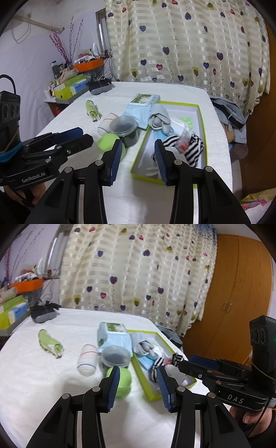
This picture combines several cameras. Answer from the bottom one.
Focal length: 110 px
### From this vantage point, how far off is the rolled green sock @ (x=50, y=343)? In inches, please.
About 8.3 in.

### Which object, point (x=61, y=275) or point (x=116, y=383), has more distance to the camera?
Point (x=61, y=275).

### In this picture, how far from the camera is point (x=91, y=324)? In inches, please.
About 17.5 in.

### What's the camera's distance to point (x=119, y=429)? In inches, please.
About 5.7 in.

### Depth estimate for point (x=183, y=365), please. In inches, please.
About 5.5 in.

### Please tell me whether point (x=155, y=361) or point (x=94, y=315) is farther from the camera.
Point (x=94, y=315).

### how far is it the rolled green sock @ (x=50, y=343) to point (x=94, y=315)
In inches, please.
About 13.8 in.

